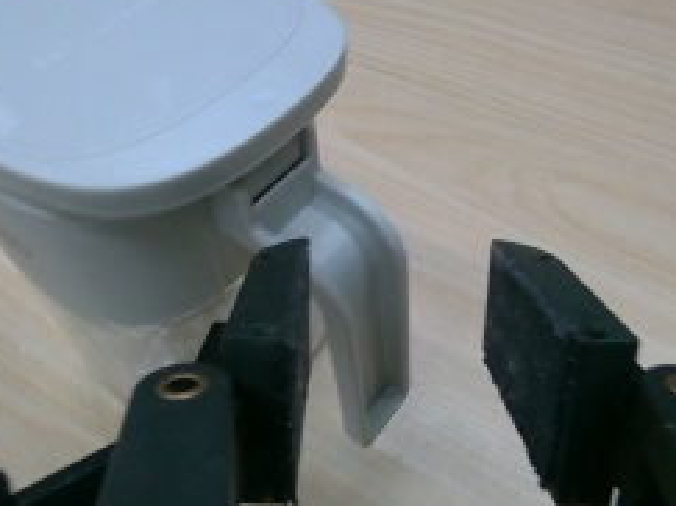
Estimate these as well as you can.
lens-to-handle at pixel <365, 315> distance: 142 mm
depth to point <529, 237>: 235 mm
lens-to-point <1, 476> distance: 61 mm
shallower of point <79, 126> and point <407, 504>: point <79, 126>
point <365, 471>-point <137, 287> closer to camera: point <137, 287>
